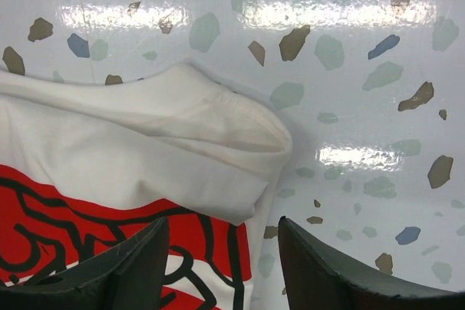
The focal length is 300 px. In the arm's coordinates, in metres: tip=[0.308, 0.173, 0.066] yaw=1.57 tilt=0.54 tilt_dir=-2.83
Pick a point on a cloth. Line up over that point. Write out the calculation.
Cloth: at (80, 164)
Going straight down, the gripper lands at: (227, 213)
Offset right in the picture ≈ -0.086 m
Offset up in the picture ≈ 0.022 m
Picture right, in the arm's axes = (cos(yaw), sin(yaw)) = (cos(1.57), sin(1.57)) = (0.001, 1.000)
Picture up, in the arm's axes = (-sin(yaw), cos(yaw)) = (-1.000, 0.001)
Move = offset right × picture right + offset up × picture up = -0.086 × (0.001, 1.000) + 0.022 × (-1.000, 0.001) = (-0.022, -0.086) m
New position = tip + move = (0.308, 0.173) + (-0.022, -0.086) = (0.286, 0.087) m
Length of the move = √((-0.022)² + (-0.086)²) = 0.089 m
Lined up to begin with (within 0.02 m)? 0.089 ≥ 0.02, so no
